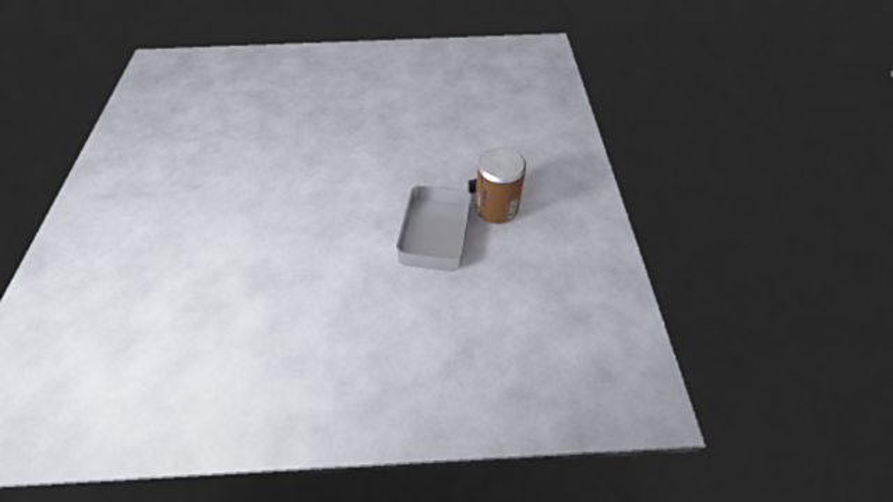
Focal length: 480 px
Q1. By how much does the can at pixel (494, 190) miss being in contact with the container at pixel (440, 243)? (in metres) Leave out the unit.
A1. 0.009

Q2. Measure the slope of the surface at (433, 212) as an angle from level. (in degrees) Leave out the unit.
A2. 0

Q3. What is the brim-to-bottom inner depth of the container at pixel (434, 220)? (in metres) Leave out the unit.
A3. 0.033

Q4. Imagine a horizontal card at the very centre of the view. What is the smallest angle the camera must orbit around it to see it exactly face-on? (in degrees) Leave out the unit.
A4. 34

